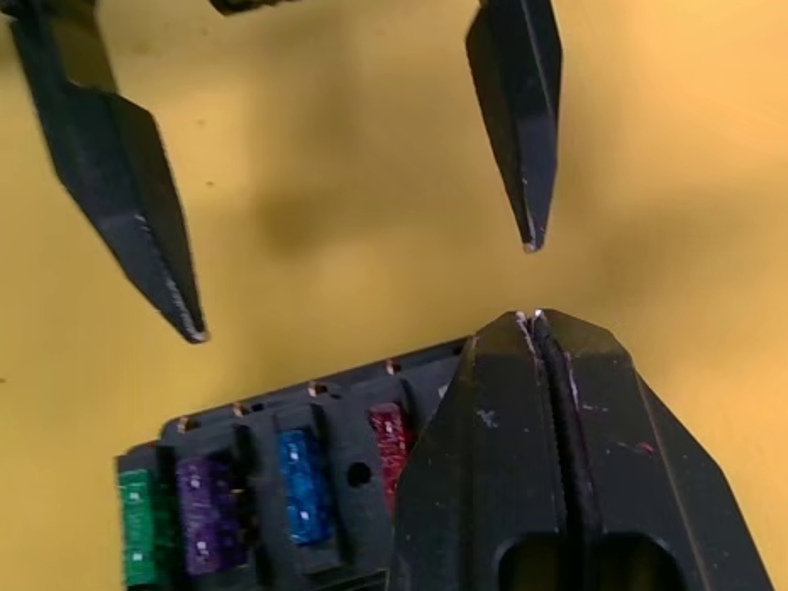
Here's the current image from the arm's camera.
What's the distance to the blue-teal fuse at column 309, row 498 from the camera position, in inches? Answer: About 4.9 inches from the camera.
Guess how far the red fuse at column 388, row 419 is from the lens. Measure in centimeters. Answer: Maybe 13.3 centimeters.
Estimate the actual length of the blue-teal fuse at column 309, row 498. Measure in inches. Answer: That's around 0.9 inches.
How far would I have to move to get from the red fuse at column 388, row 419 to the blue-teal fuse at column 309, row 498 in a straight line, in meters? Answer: That's roughly 0.022 meters.
